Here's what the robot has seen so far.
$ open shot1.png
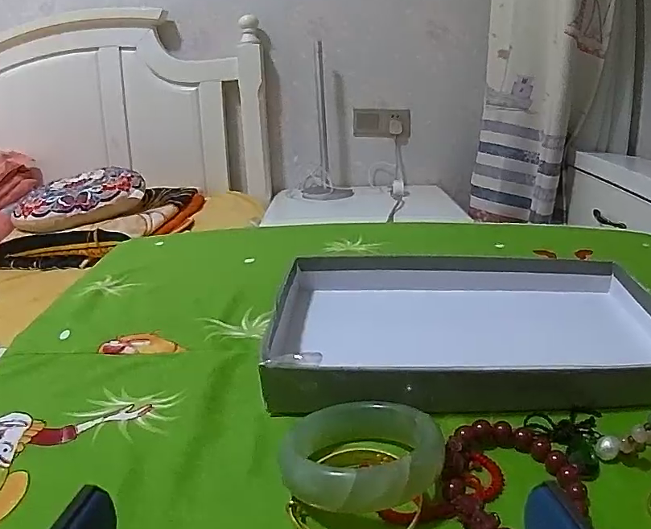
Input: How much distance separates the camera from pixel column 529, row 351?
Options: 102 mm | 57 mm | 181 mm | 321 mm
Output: 321 mm
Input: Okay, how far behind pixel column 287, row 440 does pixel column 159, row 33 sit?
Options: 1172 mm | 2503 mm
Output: 1172 mm
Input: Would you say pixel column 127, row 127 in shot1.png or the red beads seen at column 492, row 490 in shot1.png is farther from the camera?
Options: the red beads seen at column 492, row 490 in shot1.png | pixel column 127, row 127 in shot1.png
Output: pixel column 127, row 127 in shot1.png
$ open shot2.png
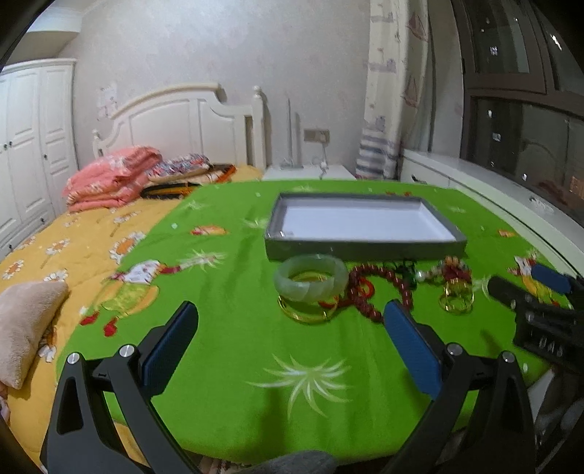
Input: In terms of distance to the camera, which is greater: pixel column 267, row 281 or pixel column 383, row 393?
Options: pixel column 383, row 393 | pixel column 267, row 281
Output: pixel column 267, row 281
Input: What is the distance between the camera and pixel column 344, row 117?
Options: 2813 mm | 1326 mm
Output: 1326 mm
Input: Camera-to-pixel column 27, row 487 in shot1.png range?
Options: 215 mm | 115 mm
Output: 215 mm
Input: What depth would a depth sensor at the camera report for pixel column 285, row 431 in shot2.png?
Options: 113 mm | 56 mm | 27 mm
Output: 113 mm
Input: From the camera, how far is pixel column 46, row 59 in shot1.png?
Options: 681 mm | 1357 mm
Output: 1357 mm
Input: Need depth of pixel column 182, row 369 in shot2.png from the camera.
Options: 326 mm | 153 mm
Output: 153 mm
